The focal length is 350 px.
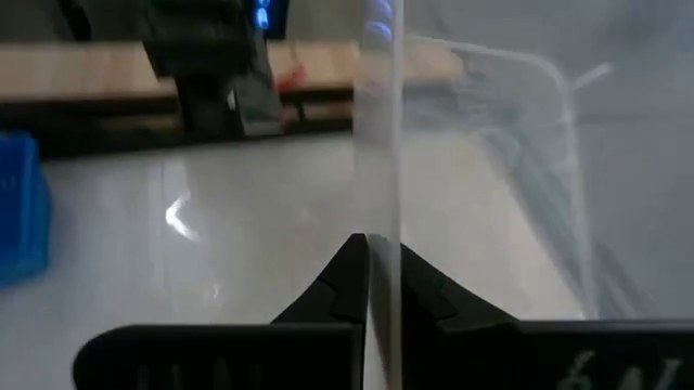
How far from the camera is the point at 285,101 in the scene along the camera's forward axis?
1.404 ft

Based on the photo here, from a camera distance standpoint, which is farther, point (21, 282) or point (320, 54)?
point (320, 54)

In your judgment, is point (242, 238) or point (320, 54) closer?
point (242, 238)

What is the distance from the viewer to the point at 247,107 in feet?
1.262

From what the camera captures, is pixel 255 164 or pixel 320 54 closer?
pixel 255 164

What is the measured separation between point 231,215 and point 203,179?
0.053 meters

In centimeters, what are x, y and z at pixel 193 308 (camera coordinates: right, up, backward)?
(-12.8, -9.8, -29.9)

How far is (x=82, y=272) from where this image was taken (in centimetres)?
29.7

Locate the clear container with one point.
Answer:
(477,141)

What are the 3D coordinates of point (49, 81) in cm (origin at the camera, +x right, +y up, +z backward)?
(-32.3, 12.2, -38.2)

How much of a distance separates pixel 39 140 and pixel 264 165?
0.696 feet

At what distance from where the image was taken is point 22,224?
0.256 metres

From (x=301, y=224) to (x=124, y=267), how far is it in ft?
0.532

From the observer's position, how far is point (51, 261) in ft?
0.974

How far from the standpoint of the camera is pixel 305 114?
42.5 centimetres

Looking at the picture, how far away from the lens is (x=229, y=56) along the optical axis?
0.297m

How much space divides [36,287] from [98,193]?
95 millimetres

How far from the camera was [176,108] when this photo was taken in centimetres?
39.0
